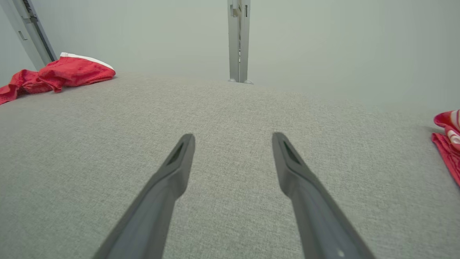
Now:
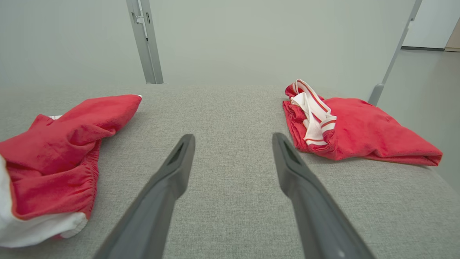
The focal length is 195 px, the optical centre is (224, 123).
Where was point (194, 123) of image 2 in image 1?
[317, 147]
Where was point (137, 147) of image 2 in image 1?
[253, 168]
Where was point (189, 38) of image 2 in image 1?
[285, 35]
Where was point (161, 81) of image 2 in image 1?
[244, 80]
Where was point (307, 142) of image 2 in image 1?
out of view
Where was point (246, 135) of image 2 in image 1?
[395, 180]
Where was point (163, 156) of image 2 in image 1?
hidden
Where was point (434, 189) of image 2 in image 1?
out of view
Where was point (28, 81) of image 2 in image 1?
[127, 66]
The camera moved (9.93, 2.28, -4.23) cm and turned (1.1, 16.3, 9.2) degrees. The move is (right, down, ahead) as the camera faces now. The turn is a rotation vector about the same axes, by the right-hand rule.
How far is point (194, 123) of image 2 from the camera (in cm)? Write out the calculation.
Same point in image 1: (317, 147)
Lens distortion: small
With the camera's turn undone = (317, 147) rotated by (-1.1, -16.3, -9.2) degrees = (258, 139)
Shift in x = 258 - 194 = 64 px
Pixels from centre = 258 - 224 = 34 px
Depth = (focal length * move right - pixels from centre * move ahead) / shift = (195 * 9.93 - 34 * (-4.23)) / 64 = (1936.35 - (-143.82)) / 64 = 2080.17 / 64 = 32.5 cm
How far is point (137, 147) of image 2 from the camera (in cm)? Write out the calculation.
Same point in image 1: (253, 168)
Lens distortion: small
With the camera's turn undone = (253, 168) rotated by (-1.1, -16.3, -9.2) degrees = (205, 171)
Shift in x = 205 - 137 = 68 px
Pixels from centre = 205 - 224 = -19 px
Depth = (focal length * move right - pixels from centre * move ahead) / shift = (195 * 9.93 - (-19) * (-4.23)) / 68 = (1936.35 - 80.37) / 68 = 1855.98 / 68 = 27.3 cm
